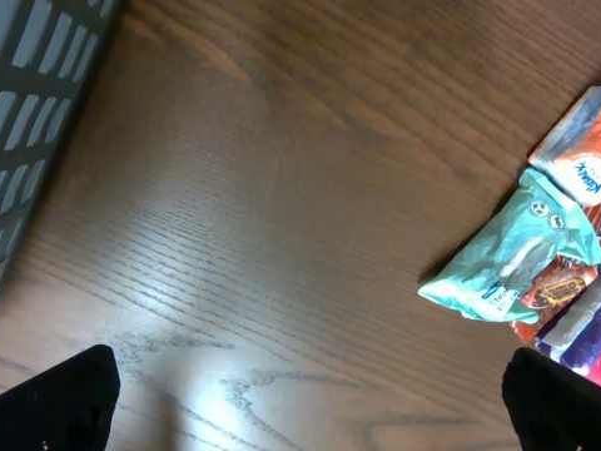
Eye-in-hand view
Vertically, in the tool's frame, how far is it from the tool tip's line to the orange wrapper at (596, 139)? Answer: 3 mm up
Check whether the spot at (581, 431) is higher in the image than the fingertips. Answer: no
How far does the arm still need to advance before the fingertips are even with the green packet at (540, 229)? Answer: 181 mm
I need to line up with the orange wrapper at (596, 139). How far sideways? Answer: 201 mm right
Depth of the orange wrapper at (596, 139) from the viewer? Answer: 279 mm
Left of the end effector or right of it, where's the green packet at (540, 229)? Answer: right
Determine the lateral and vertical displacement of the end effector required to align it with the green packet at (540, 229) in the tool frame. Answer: 162 mm right, 54 mm down
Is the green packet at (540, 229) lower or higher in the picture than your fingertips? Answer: higher
